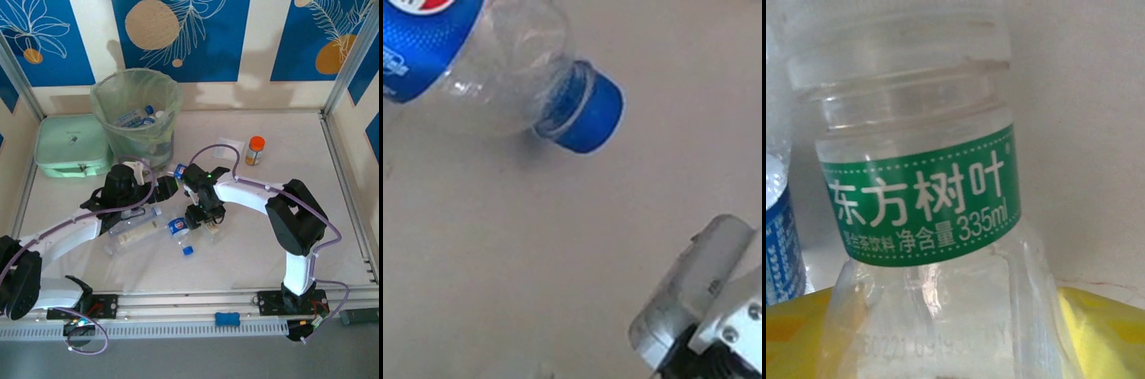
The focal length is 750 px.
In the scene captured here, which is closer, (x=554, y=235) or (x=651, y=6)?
(x=554, y=235)

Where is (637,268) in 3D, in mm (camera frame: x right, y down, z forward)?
(27, 32, 307)

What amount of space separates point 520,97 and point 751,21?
216 millimetres

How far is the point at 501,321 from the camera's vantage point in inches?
10.22

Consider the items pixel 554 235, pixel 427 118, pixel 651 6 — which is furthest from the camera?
pixel 651 6

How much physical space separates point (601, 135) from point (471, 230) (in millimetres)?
56

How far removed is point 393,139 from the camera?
0.252 metres

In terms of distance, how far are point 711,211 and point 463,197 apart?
0.133m

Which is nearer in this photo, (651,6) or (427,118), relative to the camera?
(427,118)

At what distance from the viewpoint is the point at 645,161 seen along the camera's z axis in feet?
1.068

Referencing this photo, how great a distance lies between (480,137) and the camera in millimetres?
250

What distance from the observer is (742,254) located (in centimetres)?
17.1

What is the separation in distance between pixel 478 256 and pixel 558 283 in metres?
0.035

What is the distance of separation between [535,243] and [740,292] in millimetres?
131

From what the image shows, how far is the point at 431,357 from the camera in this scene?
240 millimetres

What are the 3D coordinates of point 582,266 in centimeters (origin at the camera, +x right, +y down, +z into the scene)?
(0.4, 2.9, 28.9)

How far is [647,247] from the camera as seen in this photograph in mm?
313

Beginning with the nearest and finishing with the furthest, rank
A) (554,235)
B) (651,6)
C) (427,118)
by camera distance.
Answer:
(427,118) → (554,235) → (651,6)

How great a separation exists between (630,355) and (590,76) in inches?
4.33

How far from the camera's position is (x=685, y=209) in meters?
0.335

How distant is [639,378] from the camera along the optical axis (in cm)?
29.2

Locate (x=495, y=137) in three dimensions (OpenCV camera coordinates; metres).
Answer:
(-0.025, -0.017, 0.252)
